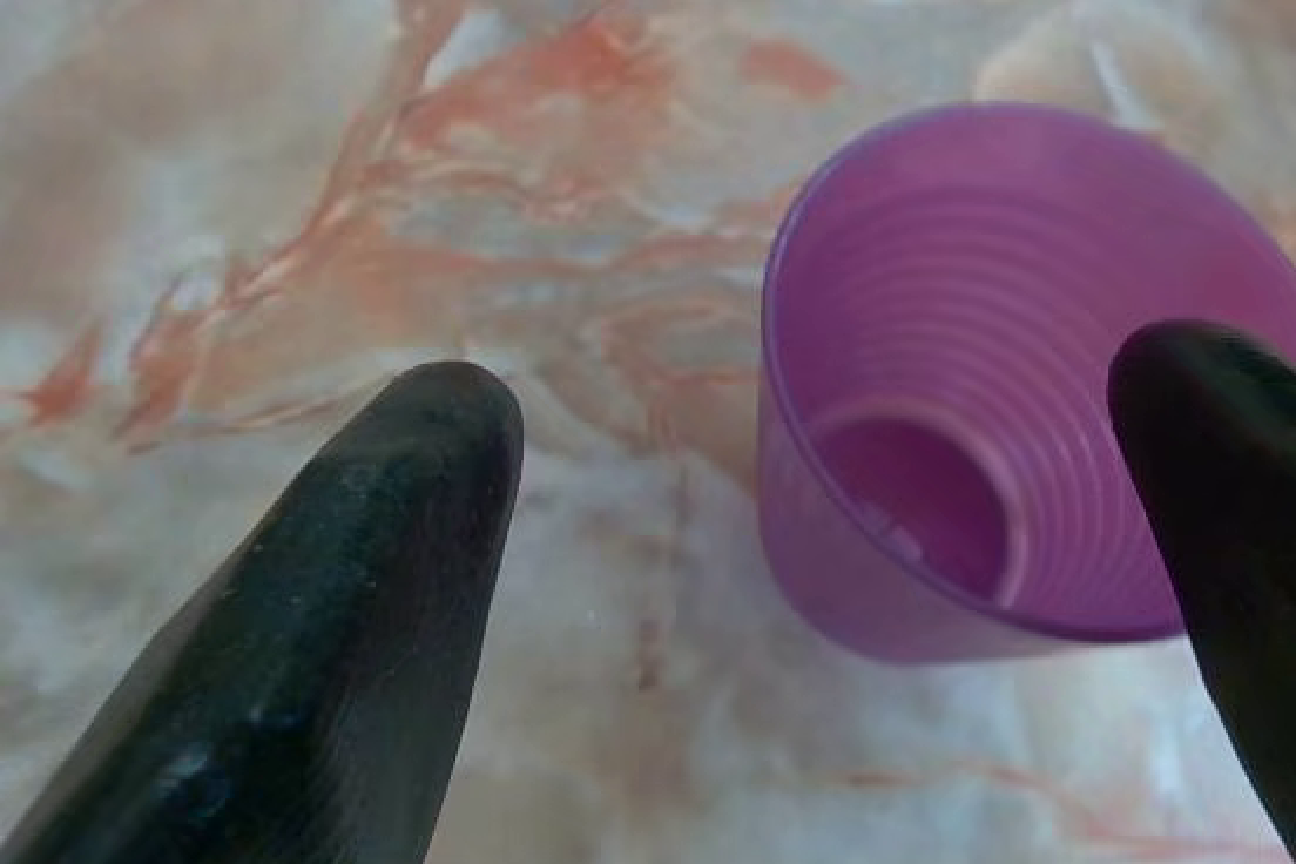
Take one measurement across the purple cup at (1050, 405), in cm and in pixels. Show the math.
Physical size: about 7.4 cm
Opposite edges: (1050, 109), (1050, 649)
Size in the image = 649 - 109 = 540 px
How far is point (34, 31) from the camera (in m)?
0.229
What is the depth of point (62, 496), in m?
0.180
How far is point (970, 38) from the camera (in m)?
0.267
